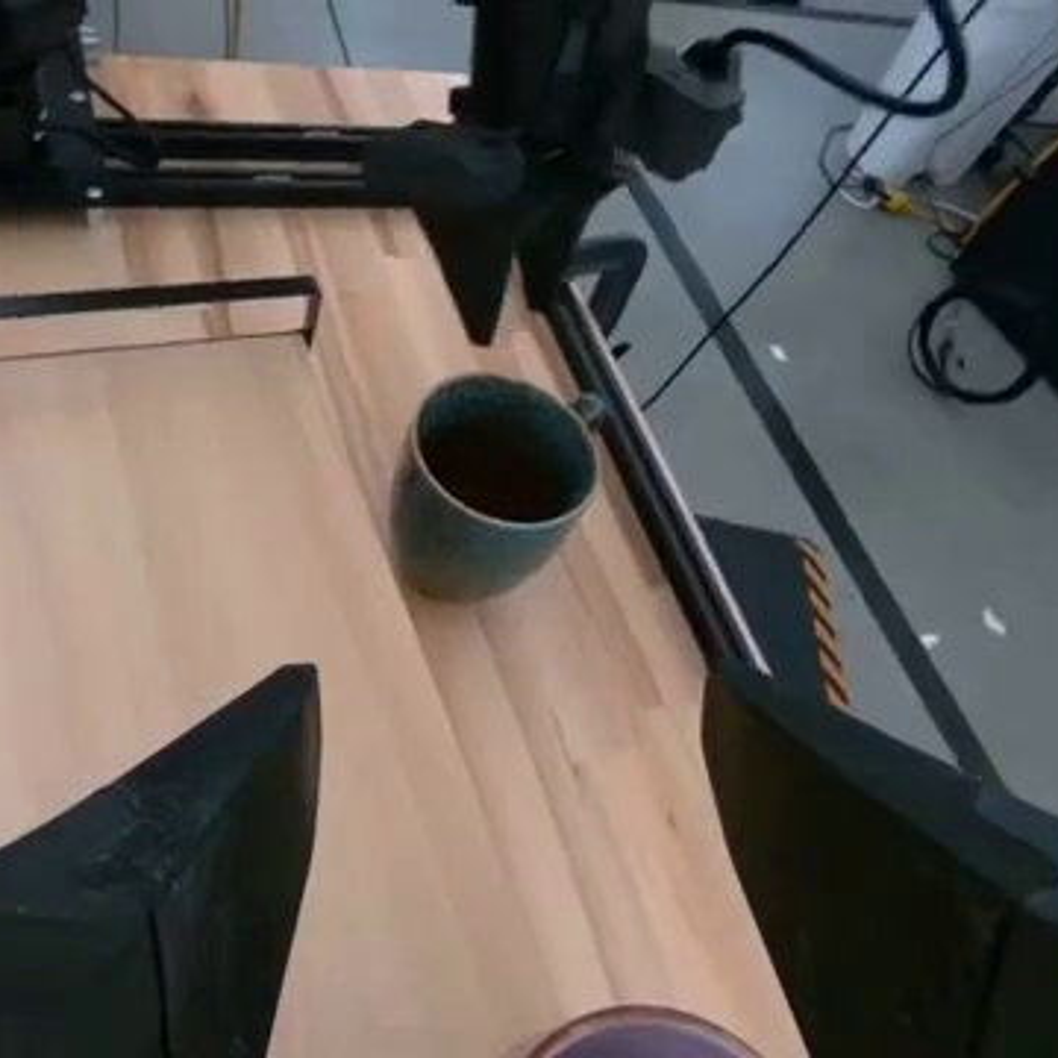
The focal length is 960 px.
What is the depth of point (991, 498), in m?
2.037
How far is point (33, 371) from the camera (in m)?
0.395
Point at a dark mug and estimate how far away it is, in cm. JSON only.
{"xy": [495, 474], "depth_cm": 54.4}
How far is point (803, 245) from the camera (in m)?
2.399
